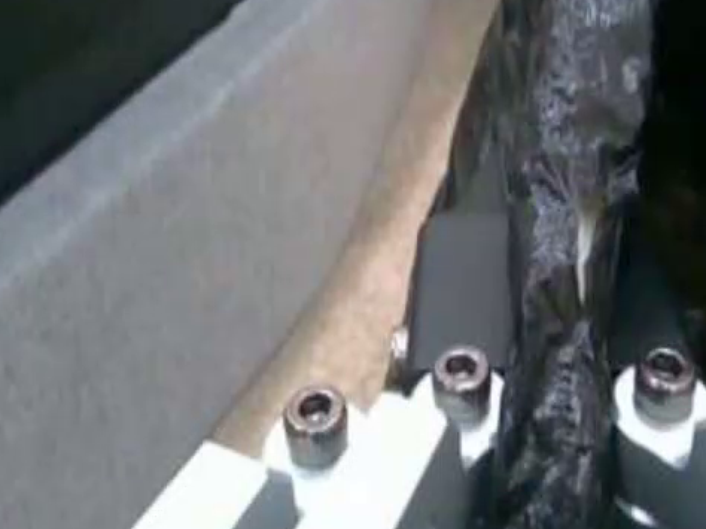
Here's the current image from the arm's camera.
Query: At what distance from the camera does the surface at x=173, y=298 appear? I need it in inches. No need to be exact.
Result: Estimated at 17 inches.
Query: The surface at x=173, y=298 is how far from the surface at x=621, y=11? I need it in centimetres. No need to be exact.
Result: About 37 centimetres, straight-line.
